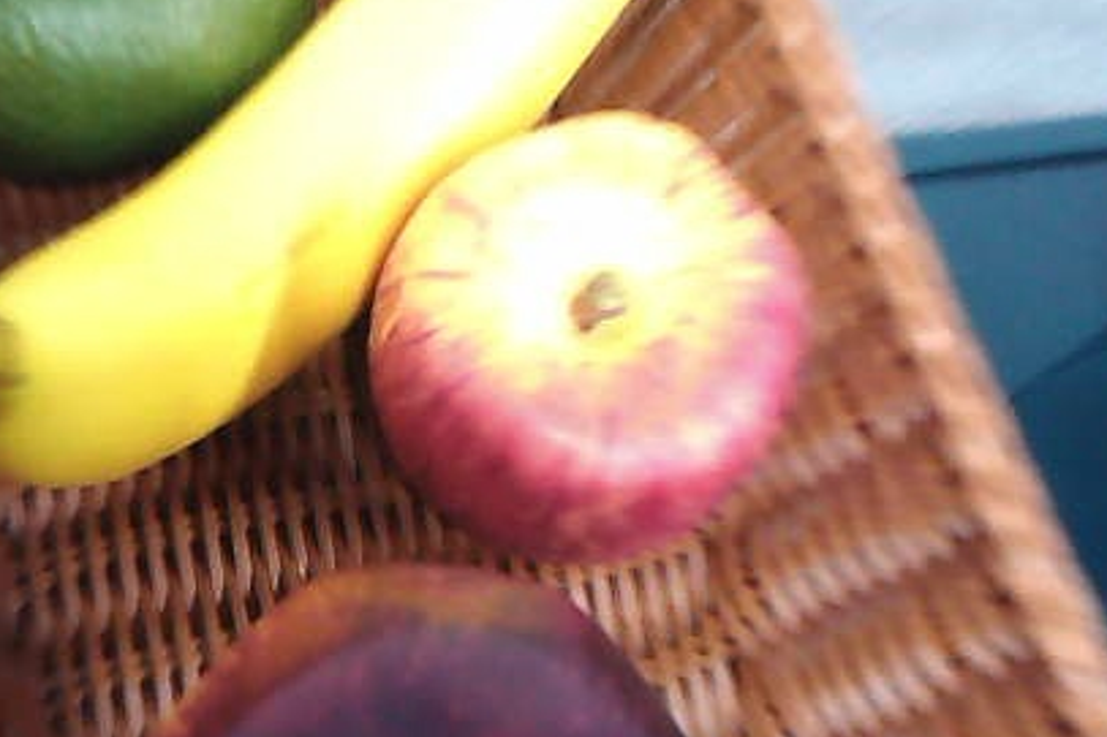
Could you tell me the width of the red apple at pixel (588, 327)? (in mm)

68 millimetres.

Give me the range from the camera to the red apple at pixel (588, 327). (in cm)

19 centimetres.

